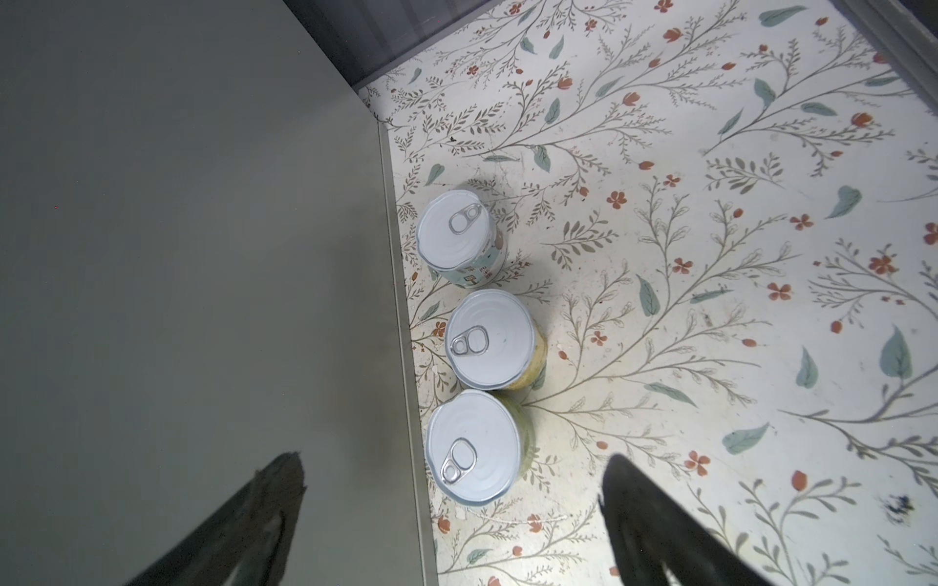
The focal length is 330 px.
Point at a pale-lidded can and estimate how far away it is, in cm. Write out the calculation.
Pixel: (460, 239)
Edge pixels: (429, 265), (493, 217)
Span in pixels = √((493 − 429)² + (265 − 217)²) = 80 px
Physical span ≈ 7.1 cm
Depth = focal length × physical span ÷ span in pixels = 330 × 7.1 ÷ 80 = 29.3 cm
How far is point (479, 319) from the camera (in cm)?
27.0
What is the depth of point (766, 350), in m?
0.238
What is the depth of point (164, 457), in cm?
14.0
